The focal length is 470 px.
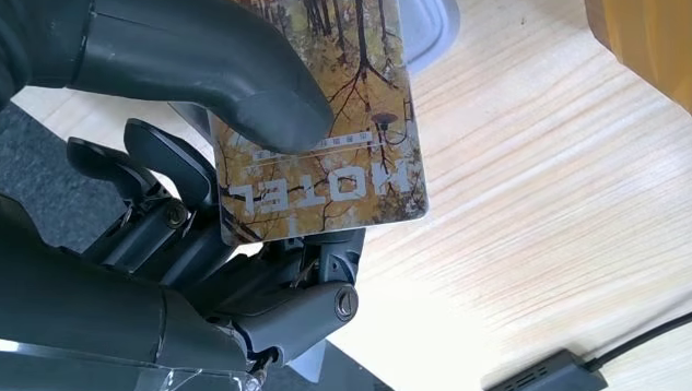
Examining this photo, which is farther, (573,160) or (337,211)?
(573,160)

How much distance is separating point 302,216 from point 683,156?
0.201 meters

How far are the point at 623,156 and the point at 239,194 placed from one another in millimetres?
185

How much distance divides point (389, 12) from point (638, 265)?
24.5 centimetres

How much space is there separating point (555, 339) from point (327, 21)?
284 mm

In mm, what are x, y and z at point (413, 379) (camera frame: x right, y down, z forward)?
(46, 126, 324)

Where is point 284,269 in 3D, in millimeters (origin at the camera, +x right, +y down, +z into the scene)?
(-18, 22, 139)

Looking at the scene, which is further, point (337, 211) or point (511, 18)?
point (511, 18)

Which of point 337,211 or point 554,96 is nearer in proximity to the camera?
point 337,211

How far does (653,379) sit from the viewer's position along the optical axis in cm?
39.1

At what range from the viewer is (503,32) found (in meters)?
0.175

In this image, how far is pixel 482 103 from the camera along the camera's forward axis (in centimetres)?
19.3

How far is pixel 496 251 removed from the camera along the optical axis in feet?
0.833

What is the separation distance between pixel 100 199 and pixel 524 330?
898 millimetres

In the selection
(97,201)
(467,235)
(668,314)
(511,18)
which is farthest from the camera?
(97,201)

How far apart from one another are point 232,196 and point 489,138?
122mm

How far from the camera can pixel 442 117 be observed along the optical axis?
0.194m

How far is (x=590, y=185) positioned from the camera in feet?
0.766

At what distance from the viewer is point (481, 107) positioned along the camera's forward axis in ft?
0.637

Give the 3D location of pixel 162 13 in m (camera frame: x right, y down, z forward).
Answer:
(-0.031, -0.031, 0.078)

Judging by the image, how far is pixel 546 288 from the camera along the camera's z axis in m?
0.282

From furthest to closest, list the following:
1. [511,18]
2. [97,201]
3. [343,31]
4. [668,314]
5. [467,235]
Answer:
1. [97,201]
2. [668,314]
3. [467,235]
4. [511,18]
5. [343,31]

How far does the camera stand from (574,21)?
0.176 m
